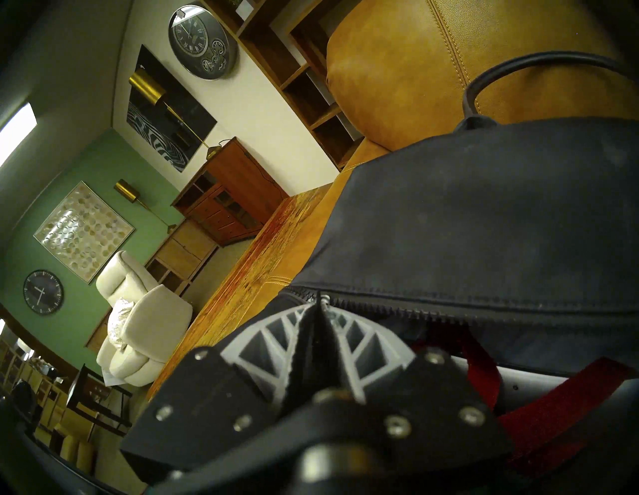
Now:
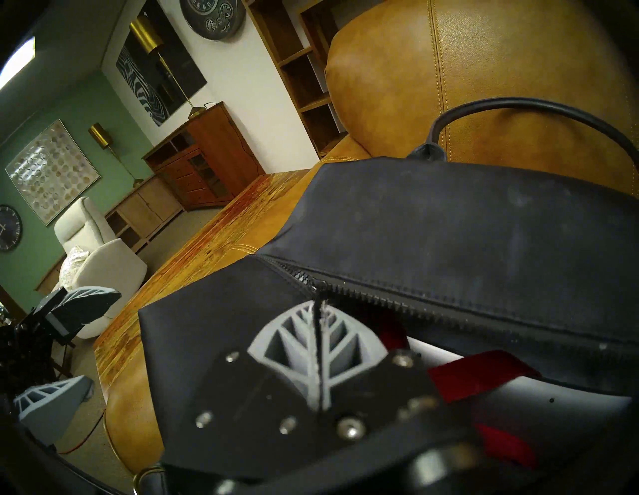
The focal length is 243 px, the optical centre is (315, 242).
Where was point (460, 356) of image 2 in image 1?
[564, 378]
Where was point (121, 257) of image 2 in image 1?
[165, 302]
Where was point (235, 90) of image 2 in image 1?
[244, 123]
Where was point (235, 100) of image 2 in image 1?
[246, 133]
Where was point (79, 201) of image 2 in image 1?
[117, 255]
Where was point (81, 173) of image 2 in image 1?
[115, 228]
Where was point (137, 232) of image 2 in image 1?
[178, 275]
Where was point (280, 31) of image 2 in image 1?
[274, 55]
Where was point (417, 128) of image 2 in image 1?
[442, 112]
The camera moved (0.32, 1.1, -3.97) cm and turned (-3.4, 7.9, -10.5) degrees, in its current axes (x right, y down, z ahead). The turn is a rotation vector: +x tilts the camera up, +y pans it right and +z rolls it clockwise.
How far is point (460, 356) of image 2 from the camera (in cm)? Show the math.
In image 1: (564, 378)
Lens distortion: too large to triangulate
Depth by eye ~ 15.9 cm
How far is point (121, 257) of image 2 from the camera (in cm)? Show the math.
In image 1: (165, 302)
Lens distortion: too large to triangulate
Depth by eye ~ 191.6 cm
